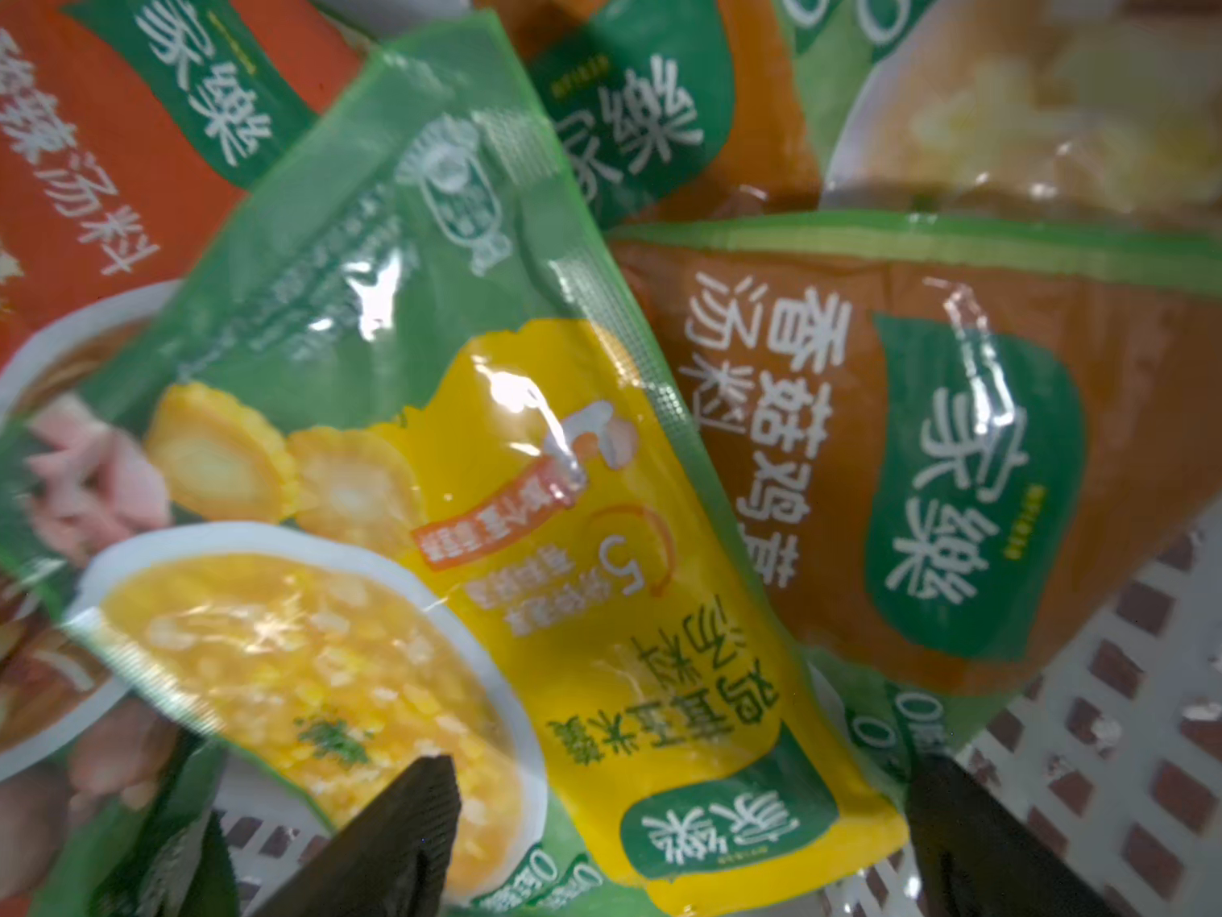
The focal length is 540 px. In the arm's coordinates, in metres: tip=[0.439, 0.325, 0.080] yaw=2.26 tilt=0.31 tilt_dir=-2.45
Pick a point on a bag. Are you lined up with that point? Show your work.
Bag: pixel (447, 566)
Going straight down, the gripper lands at: (682, 774)
Offset right in the image ~ -0.038 m
Offset up in the image ~ 0.037 m
Image right, in the arm's axes = (cos(yaw), sin(yaw)) = (cos(2.26), sin(2.26)) = (-0.636, 0.772)
Image up, in the arm's axes = (-sin(yaw), cos(yaw)) = (-0.772, -0.636)
Move = offset right * image right + offset up * image up = -0.038 * (-0.636, 0.772) + 0.037 * (-0.772, -0.636) = (-0.004, -0.053) m
Target = tip + move = (0.439, 0.325) + (-0.004, -0.053) = (0.435, 0.272) m
Length of the move = sqrt((-0.004)**2 + (-0.053)**2) = 0.053 m
Lined up (within 0.02 m)? 0.053 >= 0.02, so no
